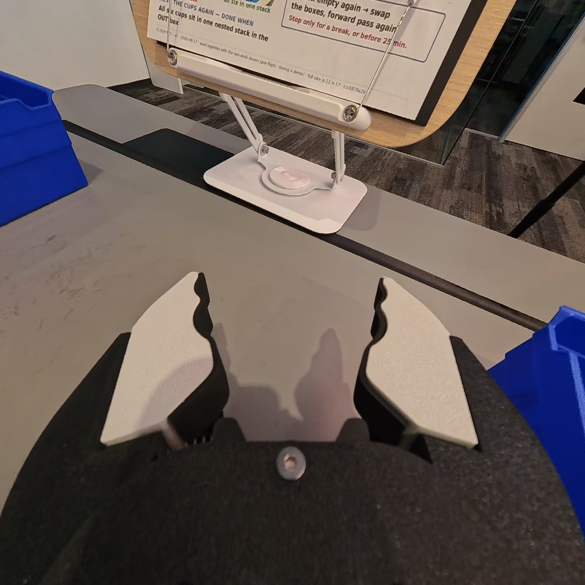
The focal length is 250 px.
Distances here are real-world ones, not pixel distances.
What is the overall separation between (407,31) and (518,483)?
0.273 metres

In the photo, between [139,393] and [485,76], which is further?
[485,76]

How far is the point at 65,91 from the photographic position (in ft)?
1.664

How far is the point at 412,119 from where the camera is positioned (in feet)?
0.659

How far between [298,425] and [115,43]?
11.865ft

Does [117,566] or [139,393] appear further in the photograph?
[139,393]

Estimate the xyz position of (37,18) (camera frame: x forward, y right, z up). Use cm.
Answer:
(183.3, -190.1, 204.7)

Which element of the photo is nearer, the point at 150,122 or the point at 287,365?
the point at 287,365

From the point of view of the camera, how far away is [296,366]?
213 millimetres

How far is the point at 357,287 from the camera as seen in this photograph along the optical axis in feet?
0.908

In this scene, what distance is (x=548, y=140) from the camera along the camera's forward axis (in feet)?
8.738

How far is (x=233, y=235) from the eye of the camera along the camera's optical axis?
0.304 m

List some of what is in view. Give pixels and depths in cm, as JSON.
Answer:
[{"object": "white document stand", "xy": [285, 193], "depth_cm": 35.9}]

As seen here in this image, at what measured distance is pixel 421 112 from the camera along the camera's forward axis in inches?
7.81

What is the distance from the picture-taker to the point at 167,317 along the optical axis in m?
0.091

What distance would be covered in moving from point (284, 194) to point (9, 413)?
349 millimetres

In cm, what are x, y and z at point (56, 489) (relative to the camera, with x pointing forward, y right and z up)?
(4.7, -4.6, -3.8)

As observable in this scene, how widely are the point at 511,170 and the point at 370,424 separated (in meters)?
3.296
